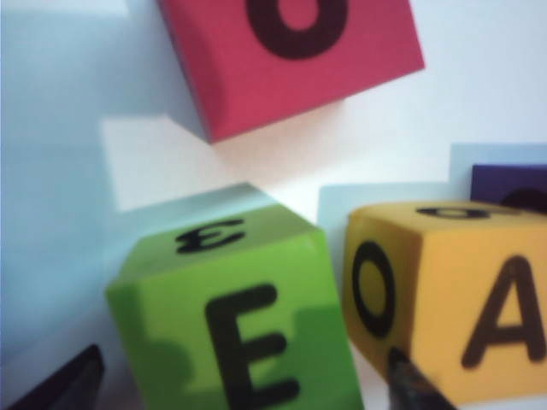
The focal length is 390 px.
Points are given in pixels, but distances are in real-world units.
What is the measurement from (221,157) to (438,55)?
8.7 centimetres

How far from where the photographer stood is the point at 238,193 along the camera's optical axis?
135mm

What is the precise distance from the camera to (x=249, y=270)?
0.086m

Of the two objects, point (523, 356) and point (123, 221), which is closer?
point (523, 356)

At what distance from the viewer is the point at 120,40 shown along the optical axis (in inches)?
4.71

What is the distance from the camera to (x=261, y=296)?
0.087 meters

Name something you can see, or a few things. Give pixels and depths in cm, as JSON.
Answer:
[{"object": "red block", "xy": [291, 55], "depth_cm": 8.1}, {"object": "yellow block", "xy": [452, 300], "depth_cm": 9.9}]

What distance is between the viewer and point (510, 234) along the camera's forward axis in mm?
100

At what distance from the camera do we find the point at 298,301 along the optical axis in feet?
0.292

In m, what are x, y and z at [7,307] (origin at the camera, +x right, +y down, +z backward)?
(-0.089, 0.033, -0.127)

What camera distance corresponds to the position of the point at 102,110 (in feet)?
0.401

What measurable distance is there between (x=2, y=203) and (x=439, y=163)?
15.1cm

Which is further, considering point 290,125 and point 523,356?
point 290,125

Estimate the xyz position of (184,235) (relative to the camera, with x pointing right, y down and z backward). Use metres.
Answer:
(-0.030, 0.009, -0.119)

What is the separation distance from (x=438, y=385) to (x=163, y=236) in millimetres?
90

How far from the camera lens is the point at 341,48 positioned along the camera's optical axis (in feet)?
0.272

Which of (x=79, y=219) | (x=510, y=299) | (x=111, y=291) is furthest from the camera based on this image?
(x=79, y=219)
